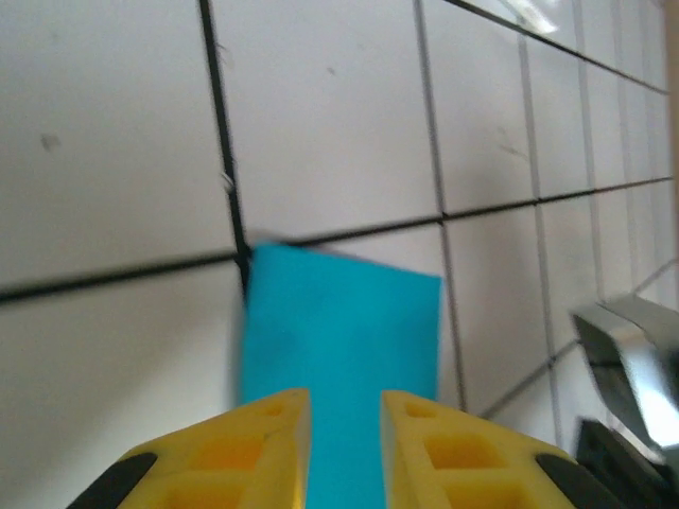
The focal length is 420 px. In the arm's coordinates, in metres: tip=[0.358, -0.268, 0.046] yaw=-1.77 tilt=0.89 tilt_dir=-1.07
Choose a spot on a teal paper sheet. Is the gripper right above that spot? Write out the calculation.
Teal paper sheet: pixel (341, 328)
Where the gripper would land: (253, 380)
Gap right in the picture ≈ 0.033 m
Gap up in the picture ≈ 0.013 m
Picture right, in the arm's axes = (cos(yaw), sin(yaw)) = (cos(-1.77), sin(-1.77)) = (-0.198, -0.980)
Picture up, in the arm's axes = (-sin(yaw), cos(yaw)) = (0.980, -0.198)
Move = gap right × picture right + gap up × picture up = 0.033 × (-0.198, -0.980) + 0.013 × (0.980, -0.198) = (0.006, -0.035) m
Target = tip + move = (0.358, -0.268) + (0.006, -0.035) = (0.364, -0.303) m
Distance to move = √(0.006² + (-0.035)²) = 0.036 m
Lined up (within 0.02 m)? 0.036 ≥ 0.02, so no
